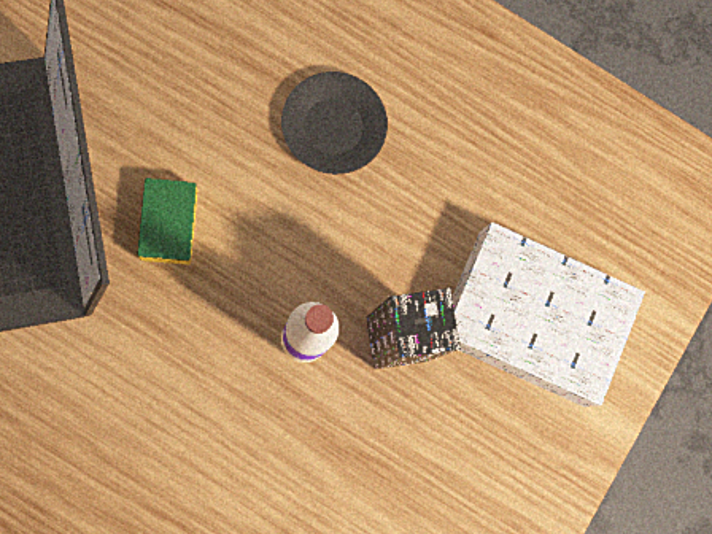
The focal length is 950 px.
> I need to know which of the bottle located at (309, 332) and the sponge located at (167, 221) is farther from the camera.
sponge
> I need to know which of the box located at (542, 315) and pixel (671, 401) is farther from the camera.
pixel (671, 401)
> How far away from the viewer does the plate located at (334, 123) sit? Report lengths in m. Number only.
1.28
